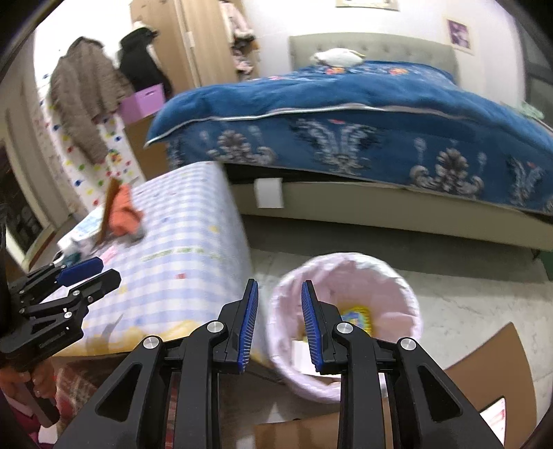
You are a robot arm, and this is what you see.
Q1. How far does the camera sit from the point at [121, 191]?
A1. 30.9 cm

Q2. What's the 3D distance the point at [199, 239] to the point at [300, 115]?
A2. 36.7 cm

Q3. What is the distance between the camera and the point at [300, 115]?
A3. 44.9 cm

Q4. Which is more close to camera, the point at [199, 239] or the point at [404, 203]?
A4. The point at [199, 239]

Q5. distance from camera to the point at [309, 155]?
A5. 52.4 cm

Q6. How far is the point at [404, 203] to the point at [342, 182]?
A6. 19.8 cm

